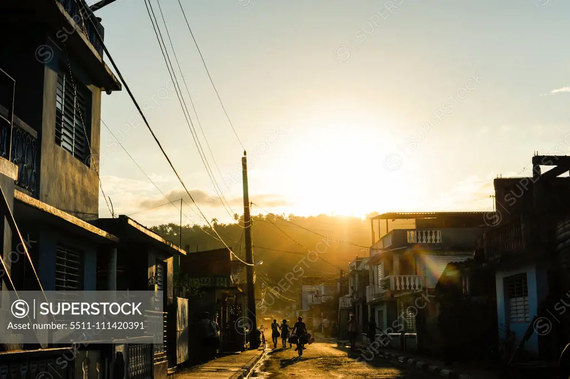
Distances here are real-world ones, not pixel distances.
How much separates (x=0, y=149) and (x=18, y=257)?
1.81m

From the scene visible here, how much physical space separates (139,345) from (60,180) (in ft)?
11.9

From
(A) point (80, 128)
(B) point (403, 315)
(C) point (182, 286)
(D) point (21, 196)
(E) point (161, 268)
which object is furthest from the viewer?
(B) point (403, 315)

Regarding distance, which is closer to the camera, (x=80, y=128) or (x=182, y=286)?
(x=80, y=128)

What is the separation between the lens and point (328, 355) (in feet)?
94.7

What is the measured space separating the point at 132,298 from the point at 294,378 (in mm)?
4896

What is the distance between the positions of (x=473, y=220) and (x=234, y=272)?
745 inches

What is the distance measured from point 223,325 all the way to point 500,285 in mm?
16847

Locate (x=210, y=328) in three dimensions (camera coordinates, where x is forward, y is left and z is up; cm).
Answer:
(2288, 271, -502)

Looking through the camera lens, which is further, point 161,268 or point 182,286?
point 182,286

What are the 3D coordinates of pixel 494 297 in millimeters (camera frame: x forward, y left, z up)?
(24719, -8168, -4209)

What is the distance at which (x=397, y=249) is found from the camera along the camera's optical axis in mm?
41219

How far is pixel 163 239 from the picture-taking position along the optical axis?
693 inches

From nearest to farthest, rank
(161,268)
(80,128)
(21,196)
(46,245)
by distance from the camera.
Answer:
(21,196) < (46,245) < (80,128) < (161,268)

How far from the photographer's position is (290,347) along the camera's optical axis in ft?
135

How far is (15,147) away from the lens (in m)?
9.92

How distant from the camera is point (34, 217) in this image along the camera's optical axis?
10.1 metres

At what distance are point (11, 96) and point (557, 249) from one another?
614 inches

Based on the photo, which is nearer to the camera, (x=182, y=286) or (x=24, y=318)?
(x=24, y=318)

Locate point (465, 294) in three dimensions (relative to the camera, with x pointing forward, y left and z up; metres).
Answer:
(25.77, -7.36, -4.30)

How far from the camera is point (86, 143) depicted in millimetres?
13891

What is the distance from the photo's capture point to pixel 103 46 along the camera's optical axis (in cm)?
1002

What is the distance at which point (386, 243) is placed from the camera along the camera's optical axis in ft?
146
